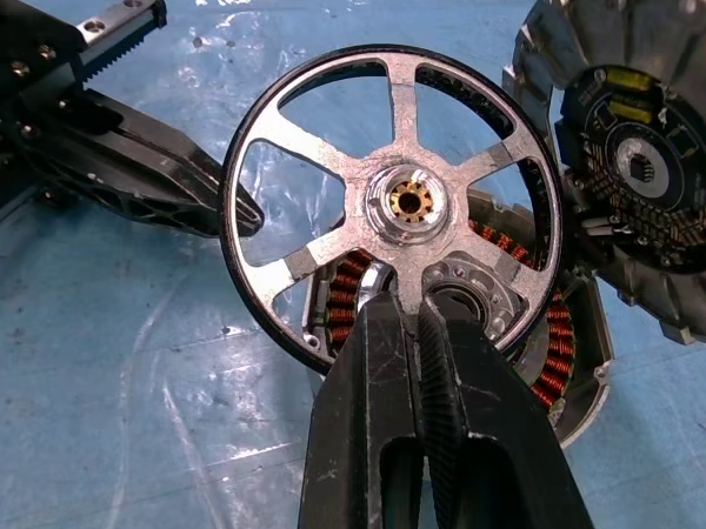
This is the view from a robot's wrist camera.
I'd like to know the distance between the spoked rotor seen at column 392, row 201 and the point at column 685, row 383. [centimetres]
approximately 14.5 cm
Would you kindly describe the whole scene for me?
A black gripper holds a silver spoked wheel with a black rim and a brass-coloured toothed centre above a blue work surface. Behind it is an open metal housing with a ring of copper windings, and to the right is another metal part with a dark circuit board. A second black gripper reaches in from the upper left.
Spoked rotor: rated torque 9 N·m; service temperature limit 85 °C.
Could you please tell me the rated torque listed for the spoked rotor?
9 N·m
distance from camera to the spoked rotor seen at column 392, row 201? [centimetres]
approximately 10.2 cm
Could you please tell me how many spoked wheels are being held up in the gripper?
There is one spoked wheel held in the gripper.
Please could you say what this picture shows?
It shows a robot gripper holding a spoked metal rotor over the opened parts of a motor on a blue surface.
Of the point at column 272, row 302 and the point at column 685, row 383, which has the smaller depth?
the point at column 272, row 302
